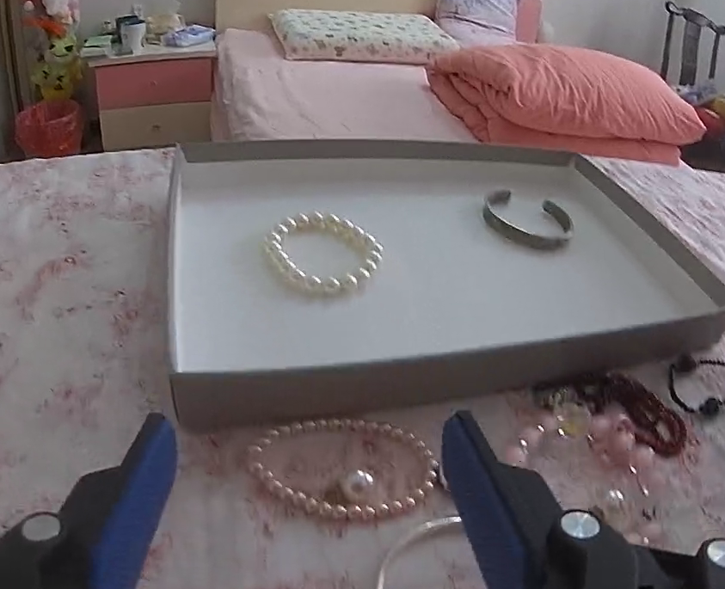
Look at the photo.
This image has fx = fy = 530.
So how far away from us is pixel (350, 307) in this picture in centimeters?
27.3
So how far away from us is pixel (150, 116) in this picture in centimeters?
176.3
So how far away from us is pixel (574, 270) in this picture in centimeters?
33.2
